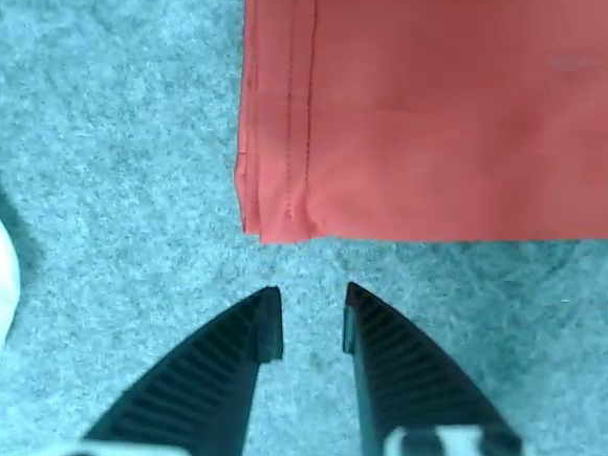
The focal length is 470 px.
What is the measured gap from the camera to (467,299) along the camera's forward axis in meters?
0.209

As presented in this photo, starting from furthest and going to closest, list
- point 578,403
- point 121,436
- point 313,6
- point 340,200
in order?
point 578,403 > point 340,200 > point 313,6 > point 121,436

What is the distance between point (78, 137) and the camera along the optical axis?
0.172 meters

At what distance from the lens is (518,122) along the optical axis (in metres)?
0.172

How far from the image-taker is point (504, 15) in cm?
15.8

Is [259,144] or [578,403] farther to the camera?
[578,403]

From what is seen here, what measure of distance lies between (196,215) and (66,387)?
0.365 feet

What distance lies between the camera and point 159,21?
0.157 meters

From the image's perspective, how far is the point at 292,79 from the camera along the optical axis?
0.543 feet

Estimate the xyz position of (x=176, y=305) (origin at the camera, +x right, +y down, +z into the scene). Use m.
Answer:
(-0.055, 0.034, 0.206)

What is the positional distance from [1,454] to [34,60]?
201 millimetres

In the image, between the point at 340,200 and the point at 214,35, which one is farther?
the point at 340,200

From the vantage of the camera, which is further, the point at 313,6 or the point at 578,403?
the point at 578,403

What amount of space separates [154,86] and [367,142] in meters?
0.078

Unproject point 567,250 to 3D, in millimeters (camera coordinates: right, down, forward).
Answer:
(111, 9, 199)

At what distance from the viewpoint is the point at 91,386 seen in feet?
0.736

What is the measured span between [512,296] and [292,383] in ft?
0.353

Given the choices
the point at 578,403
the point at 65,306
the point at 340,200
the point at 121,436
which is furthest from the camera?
the point at 578,403

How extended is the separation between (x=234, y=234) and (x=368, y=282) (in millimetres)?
61

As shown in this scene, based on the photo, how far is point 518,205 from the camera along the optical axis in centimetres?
18.6

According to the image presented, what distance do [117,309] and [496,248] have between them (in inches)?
6.42

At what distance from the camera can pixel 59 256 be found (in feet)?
0.636

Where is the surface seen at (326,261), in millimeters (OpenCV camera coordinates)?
(9, 14, 199)
